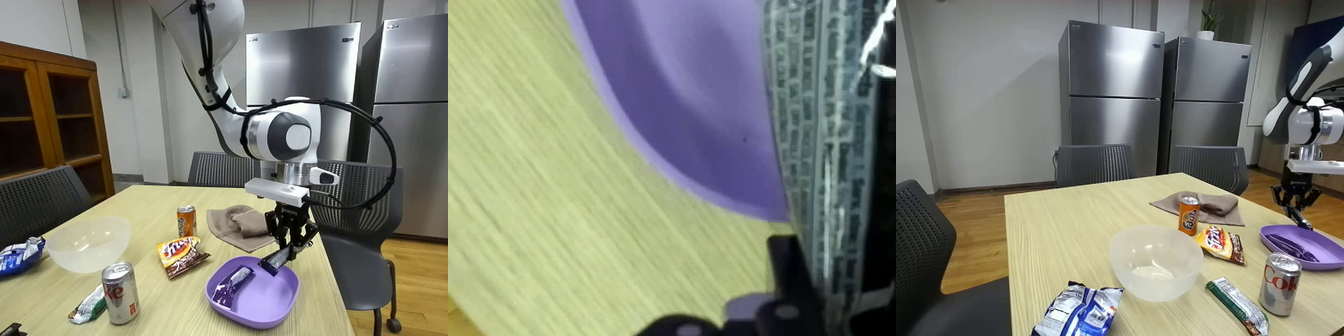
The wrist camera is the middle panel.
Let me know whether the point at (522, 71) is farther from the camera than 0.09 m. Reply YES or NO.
YES
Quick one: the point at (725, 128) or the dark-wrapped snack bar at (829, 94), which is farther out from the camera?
That's the point at (725, 128).
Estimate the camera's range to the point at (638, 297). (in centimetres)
About 22.6 cm.
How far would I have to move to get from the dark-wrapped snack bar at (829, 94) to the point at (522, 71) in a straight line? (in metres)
Estimated: 0.113 m.
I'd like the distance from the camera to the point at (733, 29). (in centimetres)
Maybe 20.8 cm.
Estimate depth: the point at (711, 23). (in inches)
Somewhere near 8.2 in.
